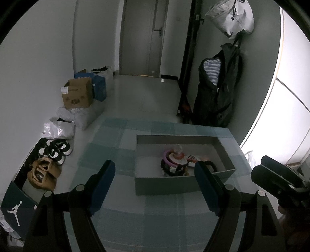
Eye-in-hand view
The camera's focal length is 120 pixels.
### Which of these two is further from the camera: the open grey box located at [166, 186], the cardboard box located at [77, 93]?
It's the cardboard box.

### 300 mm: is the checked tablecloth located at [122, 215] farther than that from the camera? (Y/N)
N.

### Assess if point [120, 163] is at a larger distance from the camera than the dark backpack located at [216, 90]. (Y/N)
N.

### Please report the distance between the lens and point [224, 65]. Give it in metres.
Looks like 0.425 m.

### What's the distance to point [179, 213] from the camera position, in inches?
That's 6.6 in.

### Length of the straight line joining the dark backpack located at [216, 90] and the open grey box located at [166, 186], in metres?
The distance is about 0.473 m.

